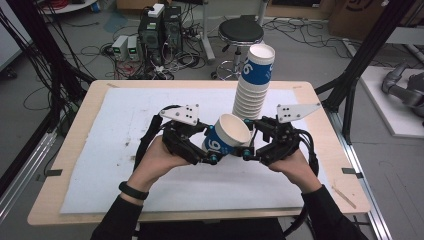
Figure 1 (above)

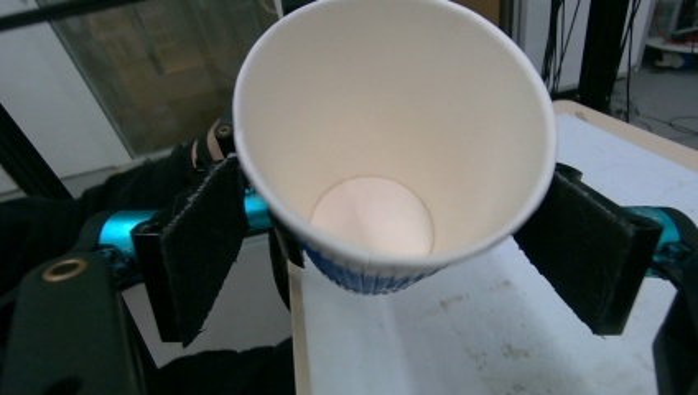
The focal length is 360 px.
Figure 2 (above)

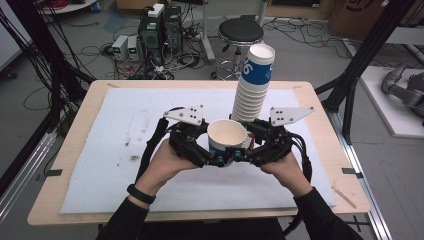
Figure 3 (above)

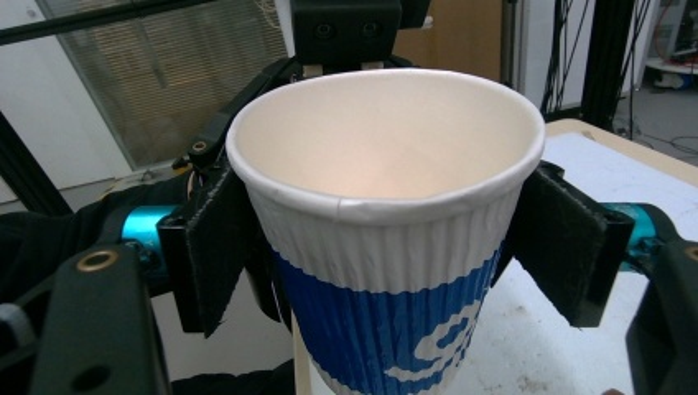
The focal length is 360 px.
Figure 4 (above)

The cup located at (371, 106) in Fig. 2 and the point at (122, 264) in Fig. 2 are 8.9 centimetres apart.
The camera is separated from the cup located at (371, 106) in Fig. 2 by 12.7 centimetres.
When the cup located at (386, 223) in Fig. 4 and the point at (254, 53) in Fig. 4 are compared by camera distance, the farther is the point at (254, 53) in Fig. 4.
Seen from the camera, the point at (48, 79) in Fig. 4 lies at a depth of 225.6 centimetres.
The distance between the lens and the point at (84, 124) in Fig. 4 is 242.5 centimetres.
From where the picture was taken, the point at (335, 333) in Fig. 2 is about 35.5 centimetres away.
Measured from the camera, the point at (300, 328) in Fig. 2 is 36.8 centimetres away.
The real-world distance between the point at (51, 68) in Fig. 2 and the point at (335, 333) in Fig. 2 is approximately 280.7 centimetres.
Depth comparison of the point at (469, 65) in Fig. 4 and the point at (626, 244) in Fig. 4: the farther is the point at (469, 65) in Fig. 4.
